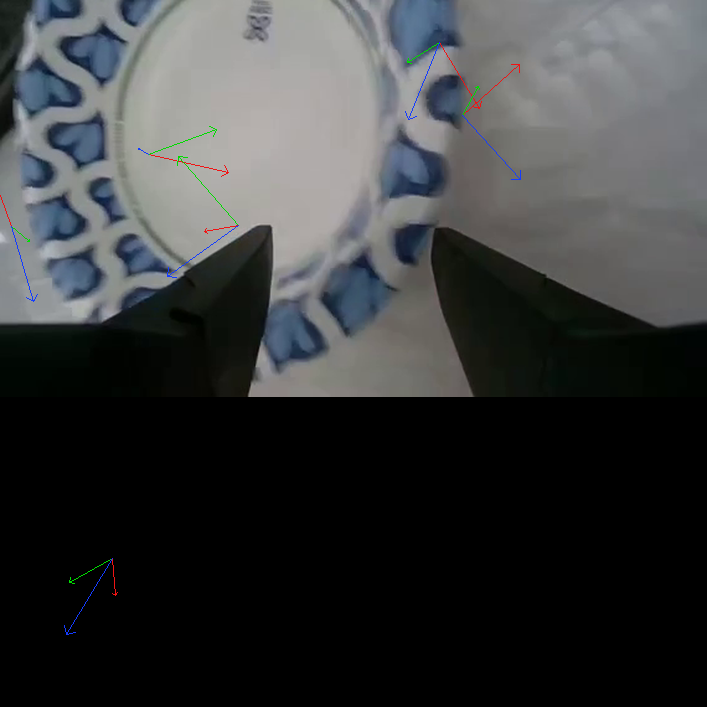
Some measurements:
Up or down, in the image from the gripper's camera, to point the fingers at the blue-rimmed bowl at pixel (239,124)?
To point right at the blue-rimmed bowl at pixel (239,124), the image-frame shift for the gripper is up.
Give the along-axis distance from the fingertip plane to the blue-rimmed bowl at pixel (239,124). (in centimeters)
Looking down the gripper's axis, the fingertips are behind the blue-rimmed bowl at pixel (239,124) by 6.3 cm.
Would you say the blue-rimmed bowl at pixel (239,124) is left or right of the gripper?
Aligning the TCP with the blue-rimmed bowl at pixel (239,124) requires a shift to the left.
